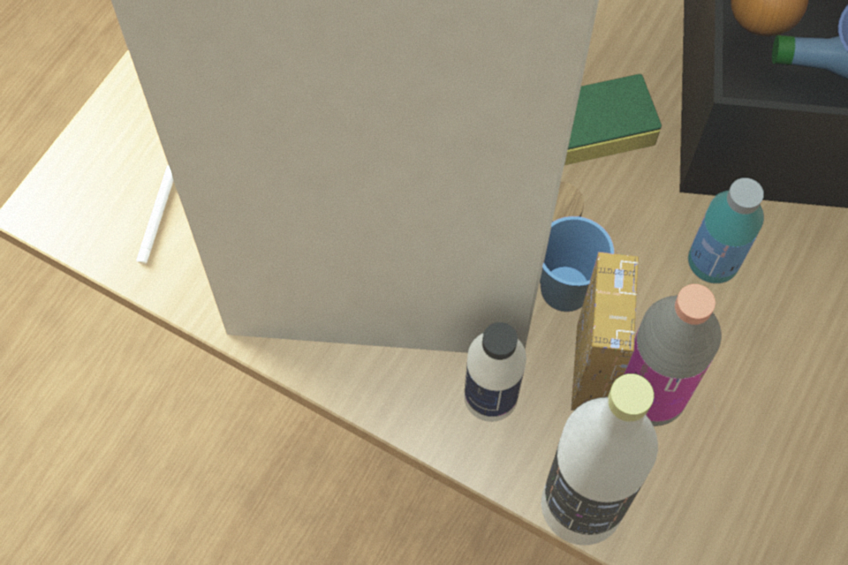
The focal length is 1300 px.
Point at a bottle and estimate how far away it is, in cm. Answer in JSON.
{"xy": [676, 350], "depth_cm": 108.0}
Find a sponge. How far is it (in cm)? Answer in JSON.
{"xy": [613, 119], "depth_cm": 132.5}
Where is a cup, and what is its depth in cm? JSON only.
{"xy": [571, 261], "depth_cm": 128.3}
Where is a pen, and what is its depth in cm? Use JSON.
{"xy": [155, 218], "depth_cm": 130.6}
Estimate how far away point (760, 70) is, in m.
1.393
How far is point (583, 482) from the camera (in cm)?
101.9
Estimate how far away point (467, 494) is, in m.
1.220
